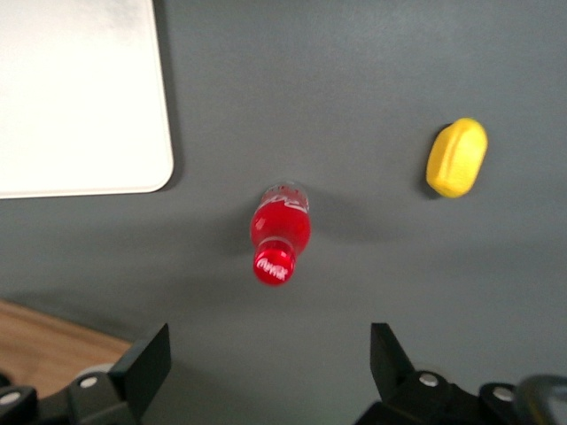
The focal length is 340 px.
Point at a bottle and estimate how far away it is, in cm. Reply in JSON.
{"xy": [280, 226], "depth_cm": 25.7}
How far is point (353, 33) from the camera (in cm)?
34.8
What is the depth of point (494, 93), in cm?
36.2
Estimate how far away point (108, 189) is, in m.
0.390
